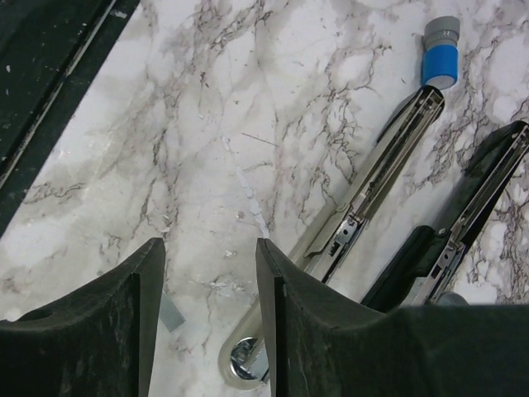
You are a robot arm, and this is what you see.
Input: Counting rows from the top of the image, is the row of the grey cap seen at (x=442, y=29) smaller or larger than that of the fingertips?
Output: Smaller.
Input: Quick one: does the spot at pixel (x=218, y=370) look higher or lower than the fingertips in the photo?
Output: Lower.
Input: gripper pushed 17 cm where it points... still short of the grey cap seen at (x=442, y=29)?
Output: Yes.
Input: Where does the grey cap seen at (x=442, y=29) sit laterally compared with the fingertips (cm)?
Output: 20.4 cm right.
